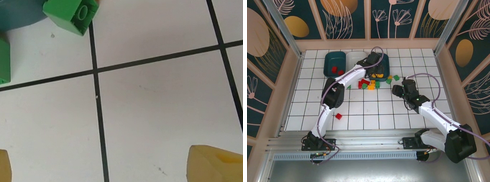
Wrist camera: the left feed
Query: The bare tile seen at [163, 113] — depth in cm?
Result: ~21.0 cm.
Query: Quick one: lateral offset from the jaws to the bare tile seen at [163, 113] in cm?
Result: Right by 5.1 cm.
